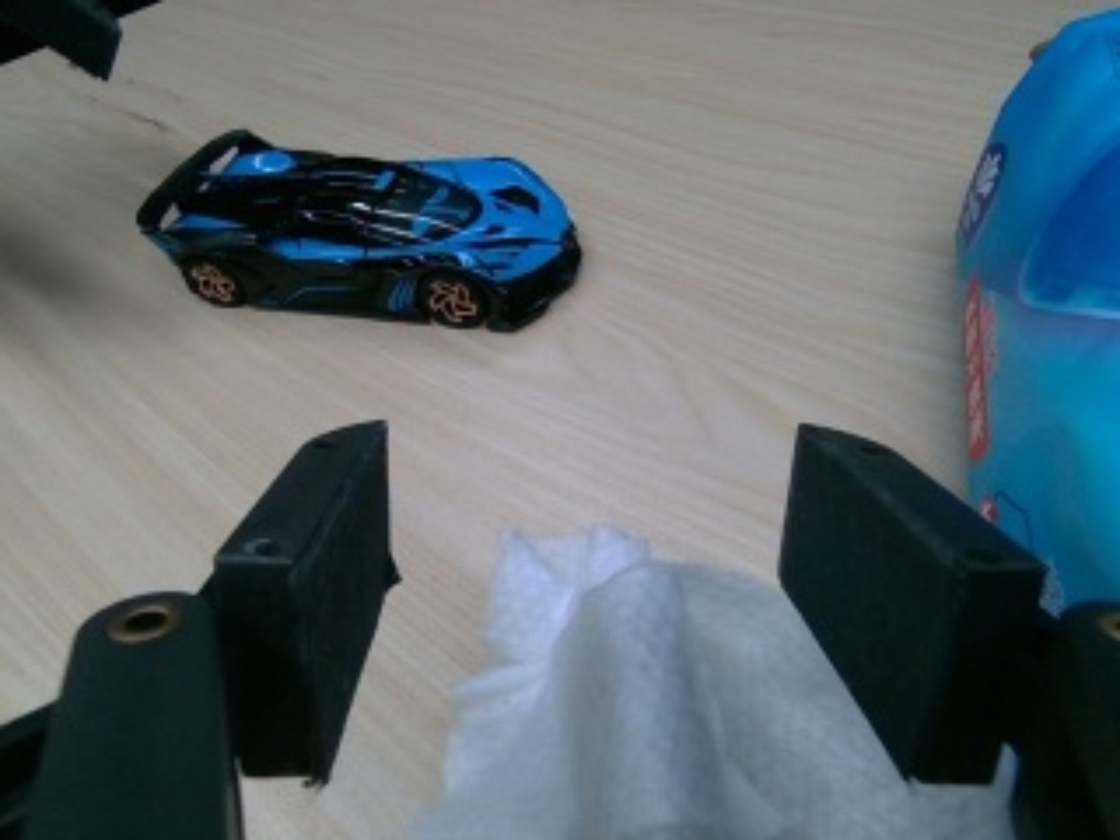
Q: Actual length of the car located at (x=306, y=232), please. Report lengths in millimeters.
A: around 155 millimeters
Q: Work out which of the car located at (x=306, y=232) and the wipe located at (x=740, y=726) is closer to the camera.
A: Closer: the wipe
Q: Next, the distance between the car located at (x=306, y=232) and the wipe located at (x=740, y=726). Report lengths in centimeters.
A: That's roughly 20 centimeters.
